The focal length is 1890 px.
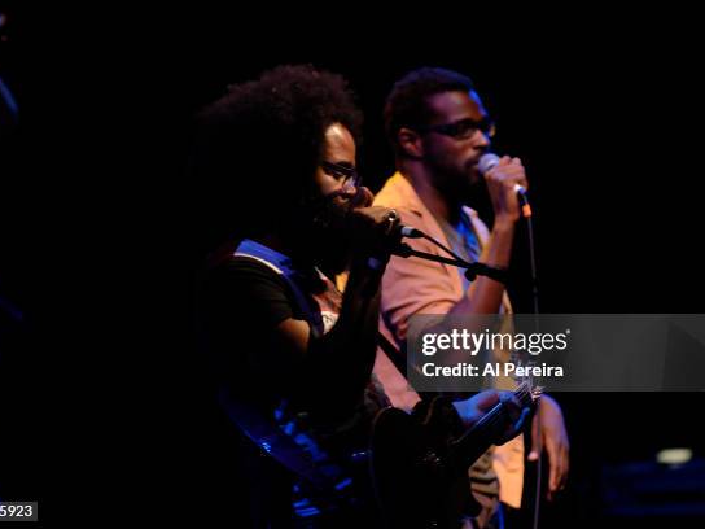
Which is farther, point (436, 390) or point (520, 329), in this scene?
point (520, 329)

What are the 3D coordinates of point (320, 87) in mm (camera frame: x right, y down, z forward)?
(-92, -510, 5441)

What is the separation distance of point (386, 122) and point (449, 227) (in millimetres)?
650

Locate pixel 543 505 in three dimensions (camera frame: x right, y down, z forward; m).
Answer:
(0.63, 0.79, 6.19)

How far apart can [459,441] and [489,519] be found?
0.79 m

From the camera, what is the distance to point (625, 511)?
29.2 ft

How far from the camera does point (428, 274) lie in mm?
5901

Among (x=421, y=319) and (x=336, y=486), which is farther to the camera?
(x=421, y=319)

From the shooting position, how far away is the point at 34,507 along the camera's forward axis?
307 inches

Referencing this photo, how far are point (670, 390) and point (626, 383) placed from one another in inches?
46.4

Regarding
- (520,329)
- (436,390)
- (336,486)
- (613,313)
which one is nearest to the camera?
(336,486)

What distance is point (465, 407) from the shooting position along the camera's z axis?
4776mm

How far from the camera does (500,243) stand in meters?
5.93

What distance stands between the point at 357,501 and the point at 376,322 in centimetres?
40

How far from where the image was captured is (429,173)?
6612 millimetres

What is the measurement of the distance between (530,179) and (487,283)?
4191 millimetres

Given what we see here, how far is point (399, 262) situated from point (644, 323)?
2.67m

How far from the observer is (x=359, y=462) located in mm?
4215

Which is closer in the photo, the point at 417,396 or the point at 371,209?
the point at 371,209

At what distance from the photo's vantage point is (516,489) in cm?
570

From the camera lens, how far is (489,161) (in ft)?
21.0

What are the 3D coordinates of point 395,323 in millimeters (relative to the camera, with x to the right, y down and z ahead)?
(134, 182, 5822)

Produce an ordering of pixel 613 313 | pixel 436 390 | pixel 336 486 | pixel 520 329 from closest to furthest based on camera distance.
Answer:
pixel 336 486
pixel 436 390
pixel 520 329
pixel 613 313
